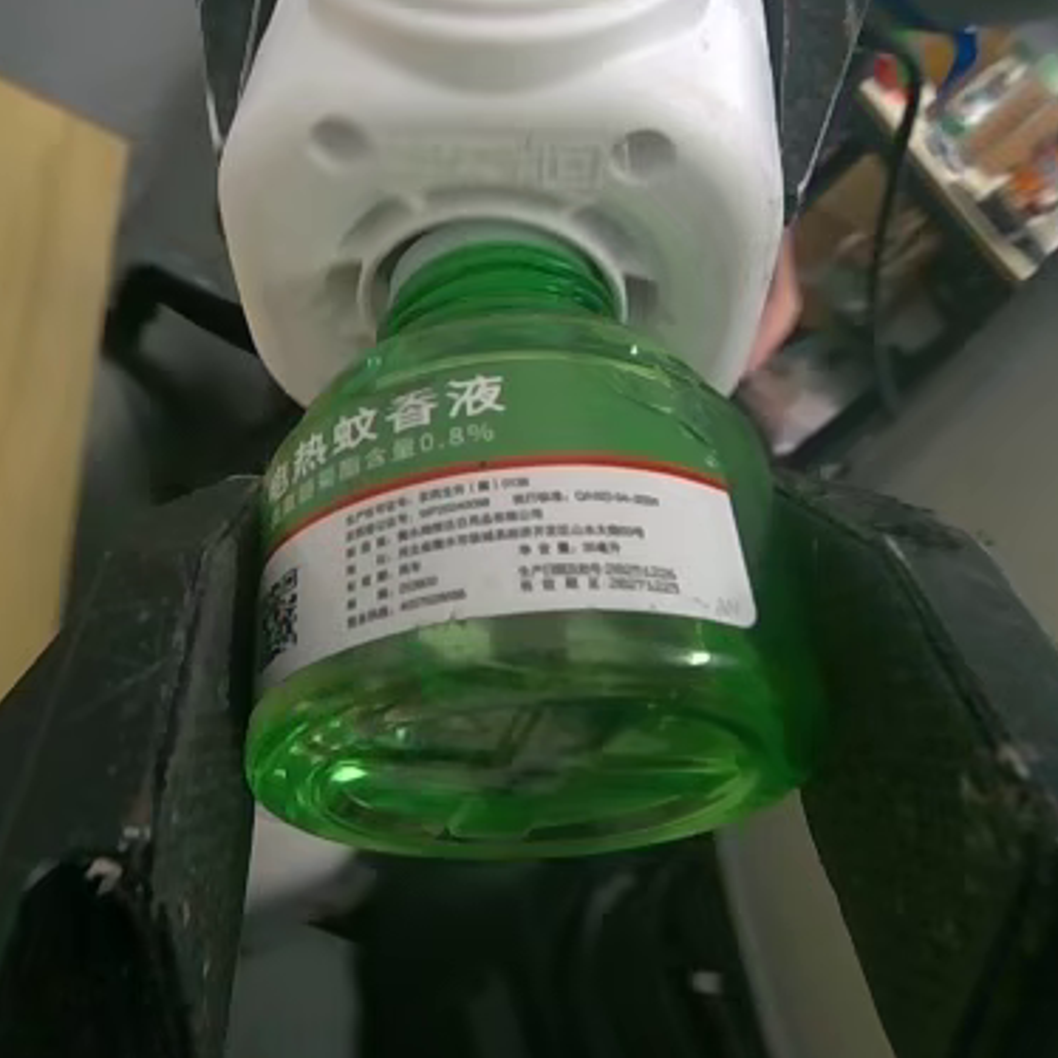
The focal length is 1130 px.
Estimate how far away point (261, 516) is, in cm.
8.4
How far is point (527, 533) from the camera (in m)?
0.069
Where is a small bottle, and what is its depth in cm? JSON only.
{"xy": [530, 654], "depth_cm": 6.5}
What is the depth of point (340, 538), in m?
0.074
